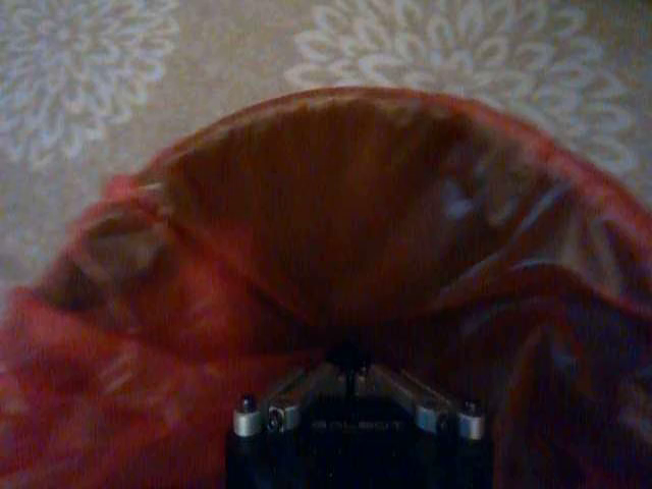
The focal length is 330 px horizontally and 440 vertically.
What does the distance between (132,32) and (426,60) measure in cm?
42.2

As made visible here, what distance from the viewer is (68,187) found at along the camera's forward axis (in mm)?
408

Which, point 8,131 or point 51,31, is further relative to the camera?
point 51,31

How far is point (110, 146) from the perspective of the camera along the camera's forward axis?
42.5 centimetres

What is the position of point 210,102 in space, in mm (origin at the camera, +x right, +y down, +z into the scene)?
(-161, -146, 441)

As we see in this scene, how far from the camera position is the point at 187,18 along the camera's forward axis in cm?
48.2

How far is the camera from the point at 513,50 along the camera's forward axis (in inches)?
17.99

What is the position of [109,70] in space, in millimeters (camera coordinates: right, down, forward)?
(-309, -186, 458)

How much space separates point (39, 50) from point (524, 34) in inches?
27.12

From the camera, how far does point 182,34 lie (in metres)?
0.475

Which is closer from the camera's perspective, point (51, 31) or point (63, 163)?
point (63, 163)

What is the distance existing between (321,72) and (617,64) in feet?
1.309

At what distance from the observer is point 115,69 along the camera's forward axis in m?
0.459

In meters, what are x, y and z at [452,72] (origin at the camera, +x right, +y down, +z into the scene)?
(0.165, -0.179, 0.449)

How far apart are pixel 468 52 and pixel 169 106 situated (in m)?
0.411

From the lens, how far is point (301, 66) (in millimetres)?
454

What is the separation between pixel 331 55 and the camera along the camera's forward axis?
0.459 m

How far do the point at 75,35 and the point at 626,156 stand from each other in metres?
0.752

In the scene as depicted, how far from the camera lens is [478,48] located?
1.506 ft

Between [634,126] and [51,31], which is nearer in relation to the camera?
[634,126]

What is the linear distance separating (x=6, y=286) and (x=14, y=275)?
1.8 centimetres
